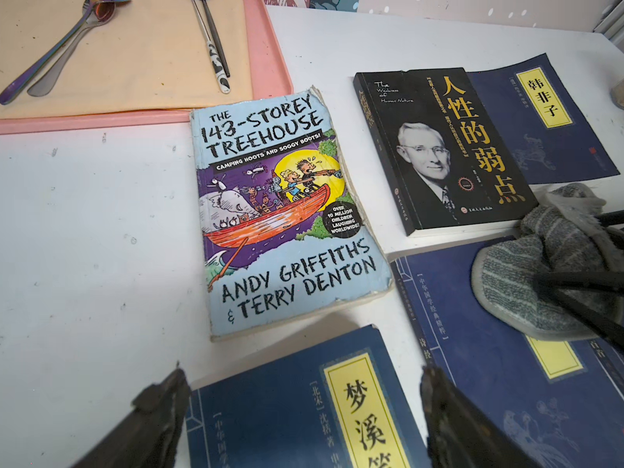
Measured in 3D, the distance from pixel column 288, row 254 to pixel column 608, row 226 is 27.0 cm.
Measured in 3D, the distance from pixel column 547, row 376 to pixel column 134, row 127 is 40.8 cm.
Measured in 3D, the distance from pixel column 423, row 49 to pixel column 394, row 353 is 43.7 cm.
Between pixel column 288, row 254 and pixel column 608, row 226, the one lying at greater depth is pixel column 608, row 226.
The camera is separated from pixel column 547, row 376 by 20.3 cm.
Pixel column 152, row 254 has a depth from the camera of 20.2 cm.
